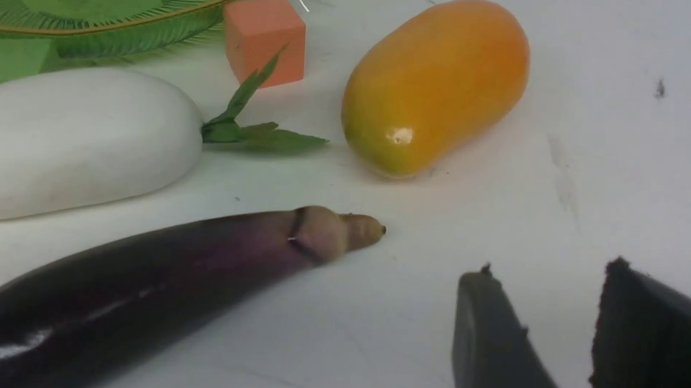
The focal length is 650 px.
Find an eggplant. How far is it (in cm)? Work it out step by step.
Pixel: (129, 295)
Edge pixels: (118, 240), (171, 343)
Apparent span = √((171 − 118)² + (343 − 240)²) = 116 px
Real span ≈ 3.9 cm
Distance from the camera = focal length × real span / apparent span = 650 × 3.9 / 116 = 21.9 cm
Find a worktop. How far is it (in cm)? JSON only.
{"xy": [613, 71], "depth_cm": 36.9}
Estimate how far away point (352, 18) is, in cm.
40.8
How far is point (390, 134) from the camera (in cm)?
26.6
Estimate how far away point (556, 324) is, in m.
0.249
